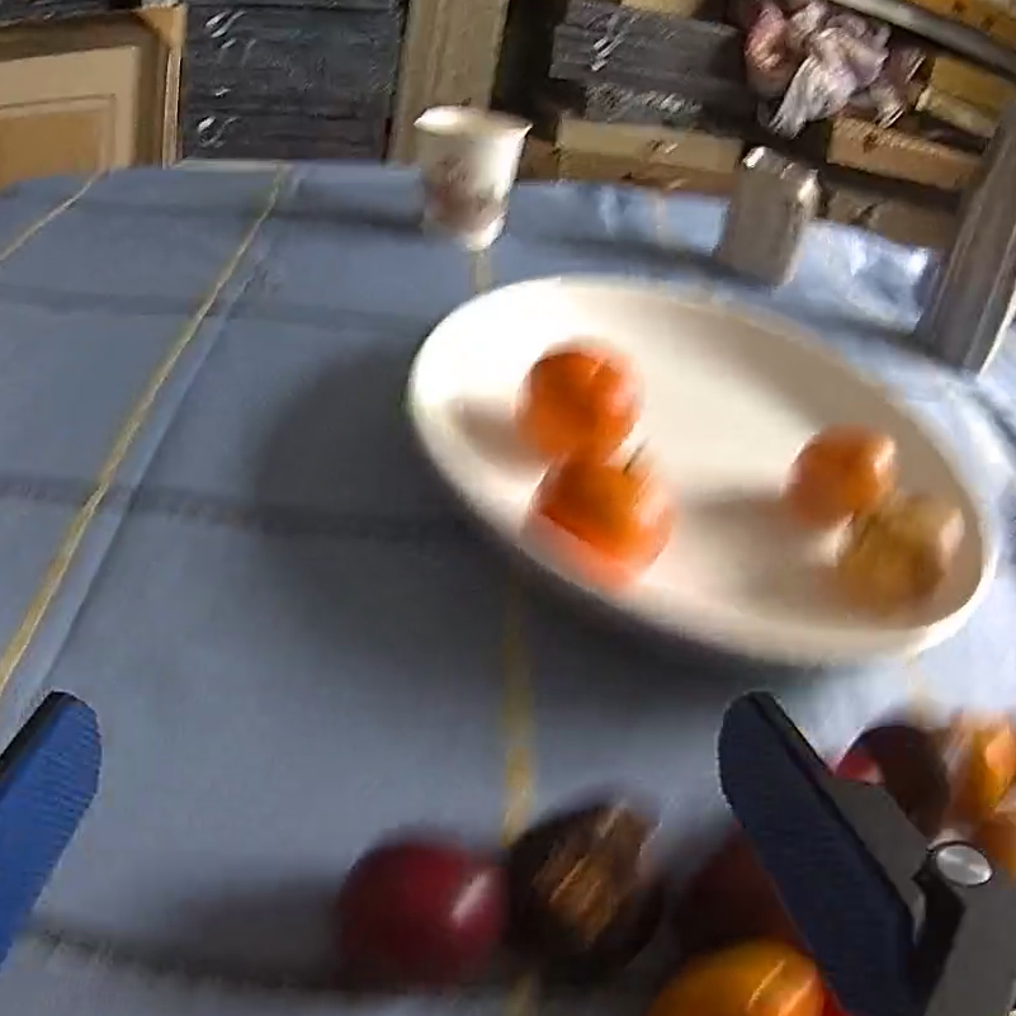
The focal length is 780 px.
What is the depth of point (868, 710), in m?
0.228
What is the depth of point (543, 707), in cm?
22.7
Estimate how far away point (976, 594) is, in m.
0.223
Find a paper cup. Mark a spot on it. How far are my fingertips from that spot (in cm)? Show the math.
Where the fingertips would meet: at (405, 691), depth ≈ 13.1 cm
Paper cup: at (471, 151), depth ≈ 47.0 cm
Ahead = object depth - fingertip depth = 47.0 - 13.1 = 33.9 cm
Right of the fingertips ≈ 4.1 cm
Down from the fingertips ≈ -25.2 cm
Total distance = √(ahead² + right² + down²) = √(33.9² + 4.1² + (-25.2)²) = 42.4 cm
